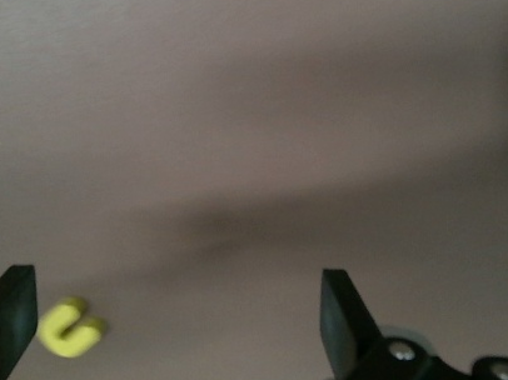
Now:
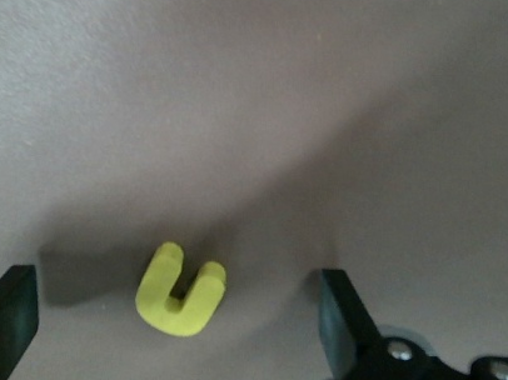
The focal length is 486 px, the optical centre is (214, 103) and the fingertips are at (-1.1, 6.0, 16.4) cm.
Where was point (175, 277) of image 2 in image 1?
[67, 320]
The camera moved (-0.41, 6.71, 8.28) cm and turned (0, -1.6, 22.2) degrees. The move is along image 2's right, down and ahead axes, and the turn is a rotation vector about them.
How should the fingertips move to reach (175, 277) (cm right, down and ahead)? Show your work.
Same point in image 1: (67, 320)
Lens distortion: small
Corrected for the turn = (67, 320) rotated by (0, 1.6, -22.2) degrees = (173, 355)
Shift in y = 355 − 277 = 78 px
Pixels from centre = 355 − 103 = 252 px
Depth = (focal length × move down − pixels from centre × move ahead) / shift = (486 × 6.71 − 252 × 8.28) / 78 = (3261.06 − 2086.56) / 78 = 1174.5 / 78 = 15.1 cm
Right of the camera = (x − centre x) × depth / focal length = (175 − 214) × 15.1 / 486 = -1.2 cm
Down from the camera = (y − centre y) × depth / focal length = (277 − 103) × 15.1 / 486 = 5.4 cm
Offset = (right, down, depth) − fingertips = (-1.2, 5.4, 15.1) − (-1.1, 6.0, 16.4) = (-0.1, -0.6, -1.3) cm
Would the fingertips close on that exact spot? yes
